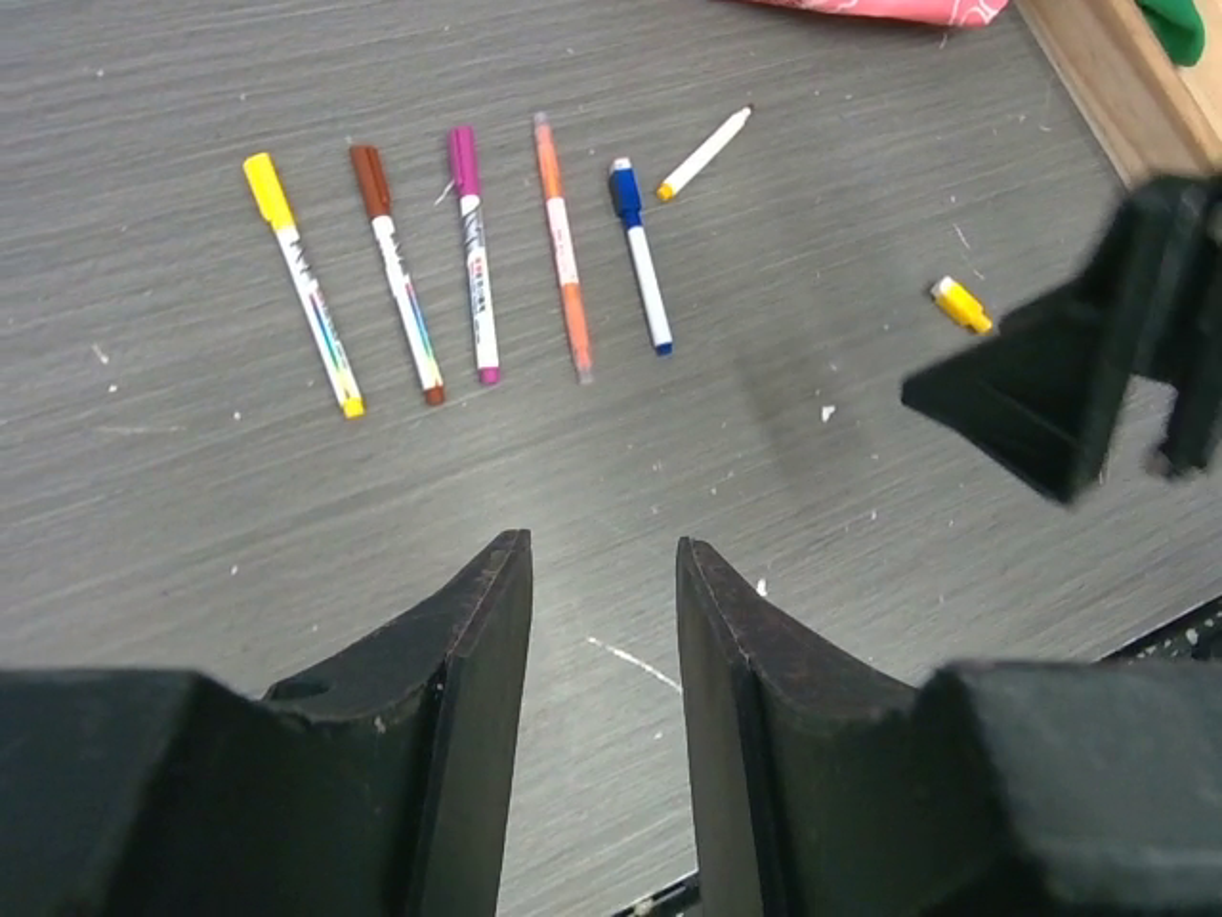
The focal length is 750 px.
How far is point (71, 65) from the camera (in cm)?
36.4
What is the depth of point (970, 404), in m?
0.269
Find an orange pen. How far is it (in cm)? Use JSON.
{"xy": [548, 167], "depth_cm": 40.4}
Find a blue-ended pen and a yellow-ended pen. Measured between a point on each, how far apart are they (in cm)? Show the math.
Blue-ended pen: at (625, 195), depth ≈ 40.4 cm
Yellow-ended pen: at (260, 170), depth ≈ 36.6 cm
Offset in the image plane ≈ 18.1 cm
Depth offset = 40.4 − 36.6 = 3.8 cm
Total distance = √(offset in the image plane² + depth offset²) = √(18.1² + 3.8²) = 18.5 cm
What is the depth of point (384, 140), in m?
0.392
